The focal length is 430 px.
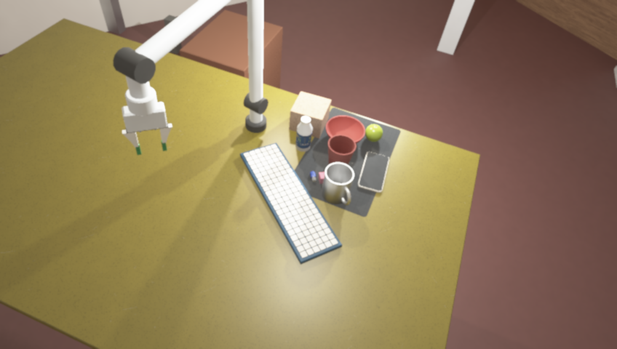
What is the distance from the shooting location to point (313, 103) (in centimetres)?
145.3

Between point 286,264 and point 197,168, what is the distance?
0.432 m

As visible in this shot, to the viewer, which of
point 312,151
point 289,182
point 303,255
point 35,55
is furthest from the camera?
point 35,55

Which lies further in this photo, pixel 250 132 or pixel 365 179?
pixel 250 132

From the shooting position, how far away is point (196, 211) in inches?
48.44

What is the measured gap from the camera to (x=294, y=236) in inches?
46.61

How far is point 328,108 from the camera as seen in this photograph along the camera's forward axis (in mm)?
1468

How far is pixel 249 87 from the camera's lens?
1.338 m

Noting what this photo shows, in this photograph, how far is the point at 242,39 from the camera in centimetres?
247.0

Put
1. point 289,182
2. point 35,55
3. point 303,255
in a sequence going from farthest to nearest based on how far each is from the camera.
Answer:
point 35,55 > point 289,182 > point 303,255

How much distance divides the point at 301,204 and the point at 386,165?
33.6cm

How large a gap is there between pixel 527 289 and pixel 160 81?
197.0 centimetres

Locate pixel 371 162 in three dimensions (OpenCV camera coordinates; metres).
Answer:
(0.208, -0.040, 1.406)

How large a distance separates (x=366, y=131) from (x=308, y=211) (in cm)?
38.9

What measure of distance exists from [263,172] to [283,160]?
0.281 ft

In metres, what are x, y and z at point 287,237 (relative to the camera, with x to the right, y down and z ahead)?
(-0.058, 0.175, 1.184)

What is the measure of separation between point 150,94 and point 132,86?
4.7cm

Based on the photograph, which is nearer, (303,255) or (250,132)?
(303,255)

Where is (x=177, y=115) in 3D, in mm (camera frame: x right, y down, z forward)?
(-456, -203, 1480)

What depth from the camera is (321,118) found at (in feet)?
4.619

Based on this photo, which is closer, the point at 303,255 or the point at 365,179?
the point at 303,255

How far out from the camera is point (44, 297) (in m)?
1.029

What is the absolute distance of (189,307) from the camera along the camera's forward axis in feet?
3.427
